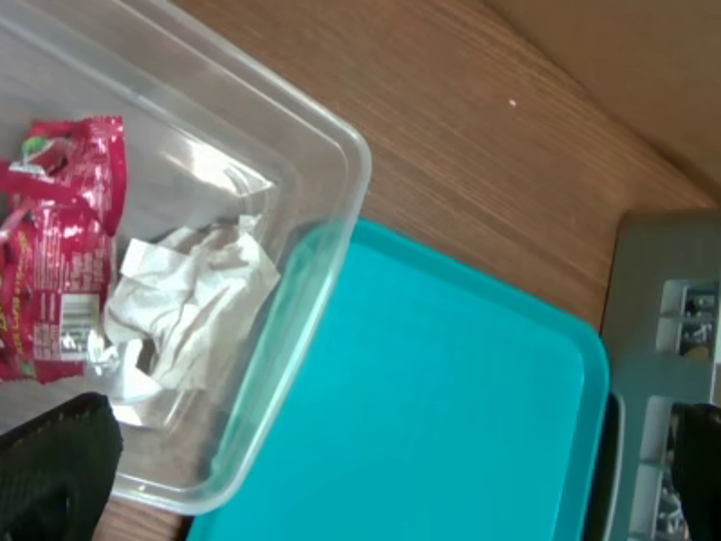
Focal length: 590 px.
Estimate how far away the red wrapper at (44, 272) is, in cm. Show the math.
Actual size ≈ 12.5 cm
Edges: (40, 380), (51, 121)
Size in the image = √((51 - 40)² + (380 - 121)²) = 259 px
Depth = focal length · actual size / size in the image = 590 · 12.5 / 259 = 28.5 cm
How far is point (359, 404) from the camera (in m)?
0.39
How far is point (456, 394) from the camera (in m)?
0.43
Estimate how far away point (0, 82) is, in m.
0.30
